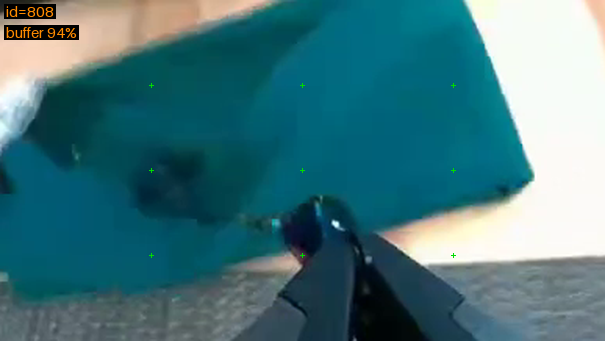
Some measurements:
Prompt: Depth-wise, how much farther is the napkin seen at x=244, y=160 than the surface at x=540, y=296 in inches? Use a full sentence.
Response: Measured from the camera, the napkin seen at x=244, y=160 sits behind the surface at x=540, y=296 by 2.3 inches.

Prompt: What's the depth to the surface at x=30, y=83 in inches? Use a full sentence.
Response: In this image, the depth of the surface at x=30, y=83 is roughly 11.7 inches.

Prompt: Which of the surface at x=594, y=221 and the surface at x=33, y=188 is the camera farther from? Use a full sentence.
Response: Between the surface at x=594, y=221 and the surface at x=33, y=188, the greater distance from the camera belongs to the surface at x=33, y=188.

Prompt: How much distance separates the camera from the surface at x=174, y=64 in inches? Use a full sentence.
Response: Relative to the camera, the surface at x=174, y=64 sits at a depth of 10.9 inches.

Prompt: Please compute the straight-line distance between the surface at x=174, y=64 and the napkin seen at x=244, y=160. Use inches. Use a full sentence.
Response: Between the surface at x=174, y=64 and the napkin seen at x=244, y=160, the distance is 2.9 inches.

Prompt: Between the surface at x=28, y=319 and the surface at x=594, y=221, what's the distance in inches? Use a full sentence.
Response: The Euclidean distance from the surface at x=28, y=319 to the surface at x=594, y=221 measures 9.7 inches.

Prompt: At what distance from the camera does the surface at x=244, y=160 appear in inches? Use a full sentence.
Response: The distance from the camera to the surface at x=244, y=160 comes out to 9.5 inches.

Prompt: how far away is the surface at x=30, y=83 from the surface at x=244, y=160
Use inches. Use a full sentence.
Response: A string stretched from the surface at x=244, y=160 to the surface at x=30, y=83 would measure 5.8 inches.

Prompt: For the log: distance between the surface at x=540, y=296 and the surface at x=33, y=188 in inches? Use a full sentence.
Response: The distance separating the surface at x=540, y=296 and the surface at x=33, y=188 is roughly 9.5 inches.

